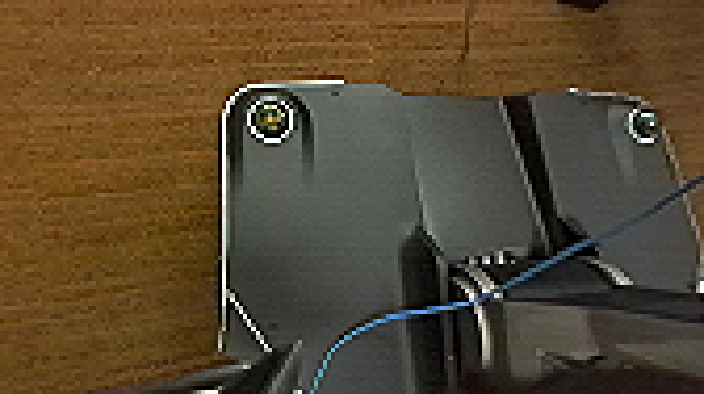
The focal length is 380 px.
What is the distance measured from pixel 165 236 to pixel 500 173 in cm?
55.6

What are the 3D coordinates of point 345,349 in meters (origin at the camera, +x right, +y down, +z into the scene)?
(-0.006, 0.161, 0.399)

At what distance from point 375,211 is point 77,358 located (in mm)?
568

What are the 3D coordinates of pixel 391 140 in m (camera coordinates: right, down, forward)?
(0.051, -0.072, 0.481)

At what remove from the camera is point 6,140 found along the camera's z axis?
630 millimetres

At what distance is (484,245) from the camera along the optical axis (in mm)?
499

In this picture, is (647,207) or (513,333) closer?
(513,333)

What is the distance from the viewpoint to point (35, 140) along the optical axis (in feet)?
2.130

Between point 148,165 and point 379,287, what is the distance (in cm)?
49.1

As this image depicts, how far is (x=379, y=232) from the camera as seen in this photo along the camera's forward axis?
44.6 cm

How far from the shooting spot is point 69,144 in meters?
0.669

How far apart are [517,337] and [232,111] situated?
15.05 inches

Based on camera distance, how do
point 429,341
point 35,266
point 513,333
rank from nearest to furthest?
point 513,333, point 429,341, point 35,266

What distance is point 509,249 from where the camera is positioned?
0.508 metres

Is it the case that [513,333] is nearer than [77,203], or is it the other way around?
[513,333]

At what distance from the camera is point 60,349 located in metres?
0.624

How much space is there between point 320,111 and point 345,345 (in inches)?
10.85

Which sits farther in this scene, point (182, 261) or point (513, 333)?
point (182, 261)

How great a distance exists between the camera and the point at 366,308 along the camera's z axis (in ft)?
1.375

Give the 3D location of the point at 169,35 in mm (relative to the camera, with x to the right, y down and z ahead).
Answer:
(-344, -306, 718)

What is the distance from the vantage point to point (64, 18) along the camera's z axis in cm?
66.8

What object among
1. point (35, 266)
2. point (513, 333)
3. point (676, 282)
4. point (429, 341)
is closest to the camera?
point (513, 333)

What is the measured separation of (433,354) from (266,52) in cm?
62.5
